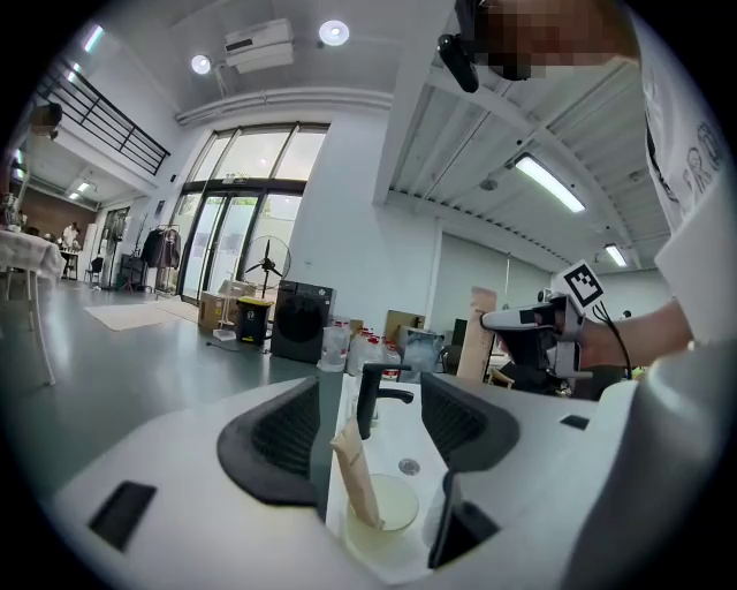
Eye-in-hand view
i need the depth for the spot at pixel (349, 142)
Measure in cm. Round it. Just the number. 258
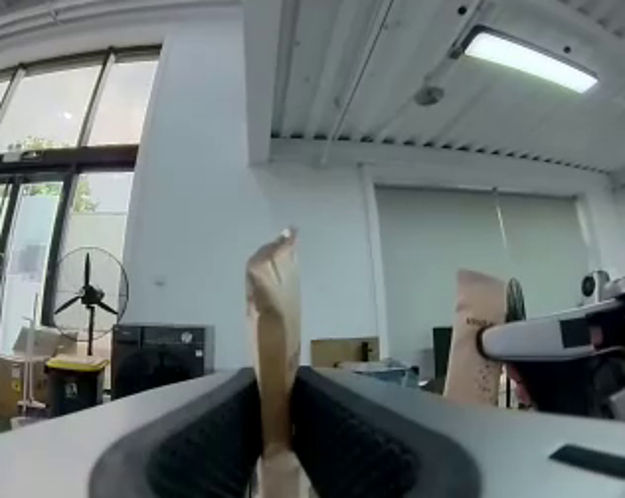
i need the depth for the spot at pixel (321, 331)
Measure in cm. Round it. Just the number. 256
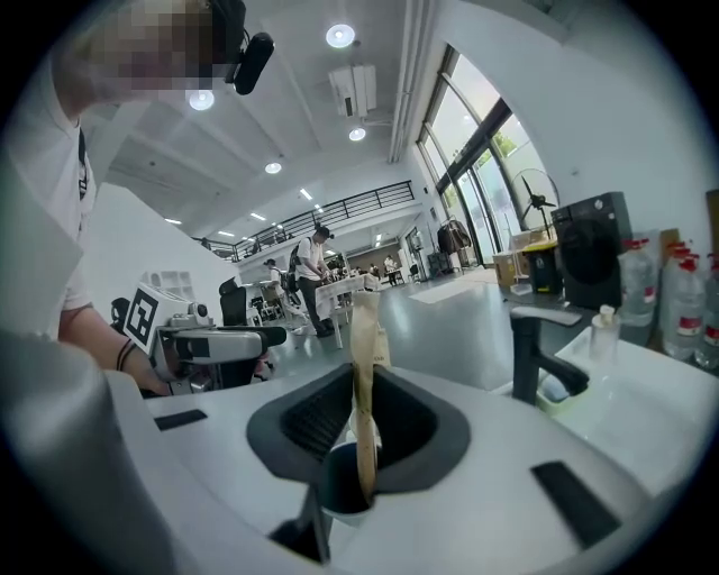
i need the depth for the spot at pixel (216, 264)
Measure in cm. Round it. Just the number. 346
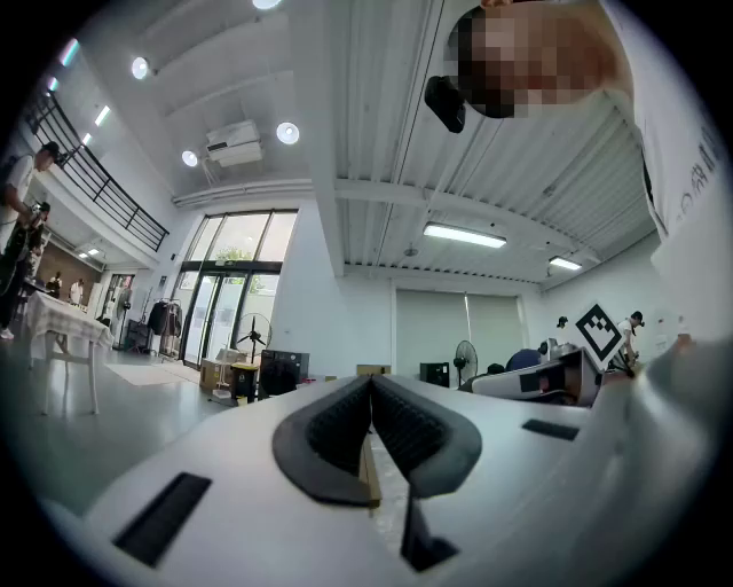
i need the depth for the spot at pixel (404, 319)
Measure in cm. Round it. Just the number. 336
